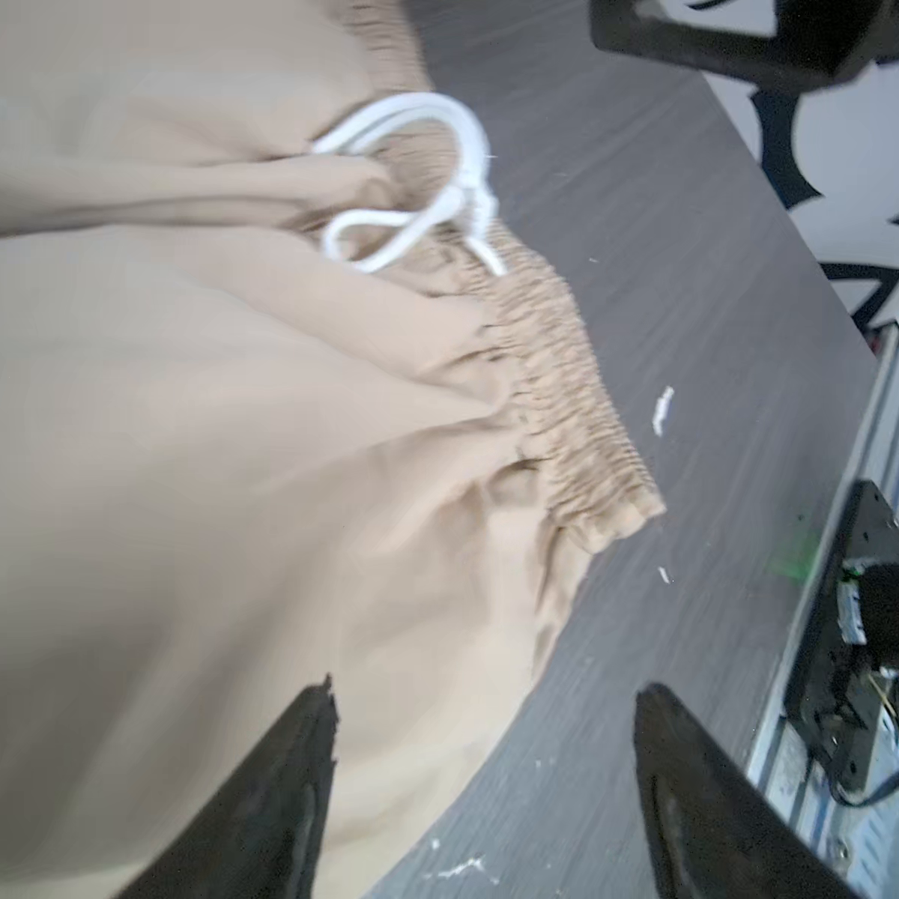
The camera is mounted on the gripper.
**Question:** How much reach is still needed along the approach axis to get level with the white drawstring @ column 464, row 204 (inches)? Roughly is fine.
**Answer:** 6 inches.

